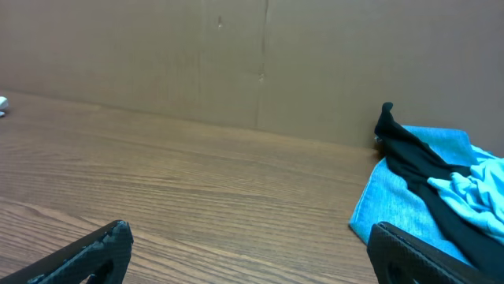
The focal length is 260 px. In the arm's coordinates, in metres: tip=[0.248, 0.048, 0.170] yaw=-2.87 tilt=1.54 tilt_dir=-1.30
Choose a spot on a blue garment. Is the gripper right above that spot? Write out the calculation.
Blue garment: pixel (389, 203)
Going straight down, the gripper lands: below the picture
Offset right in the picture ≈ 0.237 m
Offset up in the picture ≈ 0.252 m
Picture right, in the arm's axes = (cos(yaw), sin(yaw)) = (cos(-2.87), sin(-2.87)) = (-0.963, -0.268)
Picture up, in the arm's axes = (-sin(yaw), cos(yaw)) = (0.268, -0.963)
Move = offset right * picture right + offset up * picture up = 0.237 * (-0.963, -0.268) + 0.252 * (0.268, -0.963) = (-0.161, -0.306) m
Goal = tip + move = (0.248, 0.048) + (-0.161, -0.306) = (0.087, -0.258) m
Length of the move = sqrt((-0.161)^2 + (-0.306)^2) = 0.346 m
Lined up (within 0.02 m)? 0.346 >= 0.02, so no
